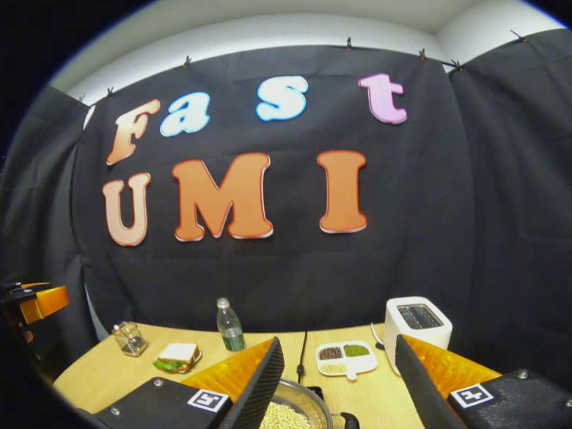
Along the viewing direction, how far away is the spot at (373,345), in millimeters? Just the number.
518
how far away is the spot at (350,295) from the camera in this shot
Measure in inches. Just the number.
28.6
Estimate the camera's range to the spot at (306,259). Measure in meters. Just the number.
0.745
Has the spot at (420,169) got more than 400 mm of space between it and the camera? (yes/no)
yes
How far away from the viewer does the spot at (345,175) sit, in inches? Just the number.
29.3
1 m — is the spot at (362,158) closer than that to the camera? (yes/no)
yes
